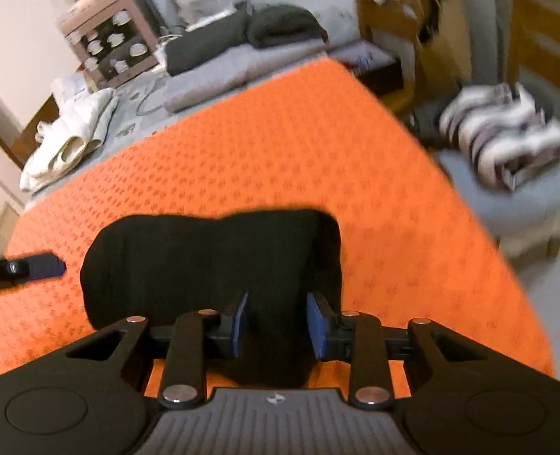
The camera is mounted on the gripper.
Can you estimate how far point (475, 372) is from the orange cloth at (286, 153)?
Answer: 35.8cm
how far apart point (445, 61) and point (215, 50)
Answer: 61.3cm
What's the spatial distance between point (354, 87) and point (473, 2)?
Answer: 89.7cm
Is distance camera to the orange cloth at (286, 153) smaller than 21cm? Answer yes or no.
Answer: no
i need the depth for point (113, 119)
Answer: 74.4cm
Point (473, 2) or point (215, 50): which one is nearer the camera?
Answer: point (215, 50)
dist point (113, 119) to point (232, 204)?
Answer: 59.2cm
